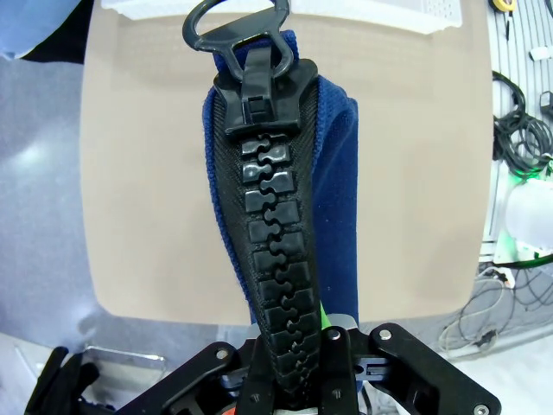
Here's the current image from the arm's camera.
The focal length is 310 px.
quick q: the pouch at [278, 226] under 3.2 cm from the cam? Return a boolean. false
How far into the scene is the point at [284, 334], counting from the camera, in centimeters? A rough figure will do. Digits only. 8
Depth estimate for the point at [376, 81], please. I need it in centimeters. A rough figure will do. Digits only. 37
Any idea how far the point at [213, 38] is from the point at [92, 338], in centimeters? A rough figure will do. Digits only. 184
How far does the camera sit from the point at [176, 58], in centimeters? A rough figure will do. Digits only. 35
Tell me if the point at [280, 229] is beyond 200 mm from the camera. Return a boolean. false
